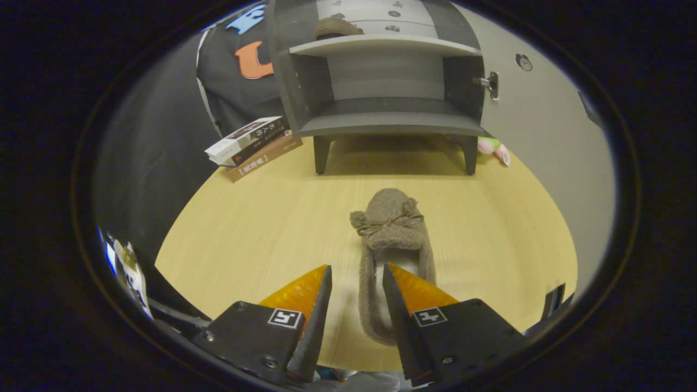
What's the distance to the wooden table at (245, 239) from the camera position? It's 268 mm away.
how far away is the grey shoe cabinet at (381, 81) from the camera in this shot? 410 mm.
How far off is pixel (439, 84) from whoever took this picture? Roughly 378 mm from the viewpoint.
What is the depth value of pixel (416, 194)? The camera is 306 mm from pixel (416, 194).
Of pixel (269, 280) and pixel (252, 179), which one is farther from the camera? Looks like pixel (252, 179).
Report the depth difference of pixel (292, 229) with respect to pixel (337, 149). I'd say -192 mm.
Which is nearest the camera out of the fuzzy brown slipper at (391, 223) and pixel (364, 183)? The fuzzy brown slipper at (391, 223), I think.
